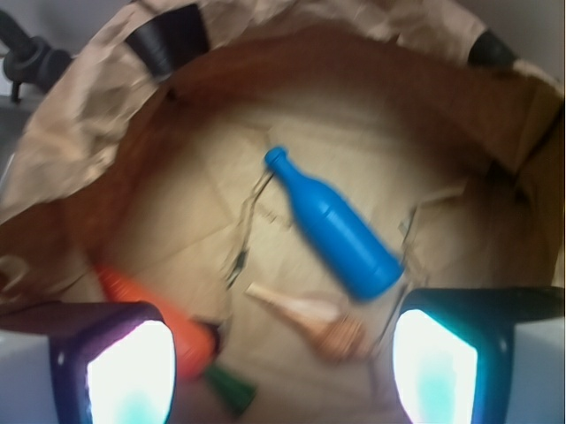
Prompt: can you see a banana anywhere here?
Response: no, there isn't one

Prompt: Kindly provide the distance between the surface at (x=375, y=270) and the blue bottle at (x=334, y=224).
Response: The actual distance between the surface at (x=375, y=270) and the blue bottle at (x=334, y=224) is close to 4.0cm.

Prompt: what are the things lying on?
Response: they're lying on crumpled brown paper, like the inside of a paper bag.

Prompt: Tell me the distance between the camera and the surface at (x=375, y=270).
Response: From the viewpoint of this photo, the surface at (x=375, y=270) is 18.7cm away.

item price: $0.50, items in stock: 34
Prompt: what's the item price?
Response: the item price is $0.50.

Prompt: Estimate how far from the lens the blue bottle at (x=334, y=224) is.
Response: From where the picture was taken, the blue bottle at (x=334, y=224) is about 19.7cm away.

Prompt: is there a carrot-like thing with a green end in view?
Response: yes, there is

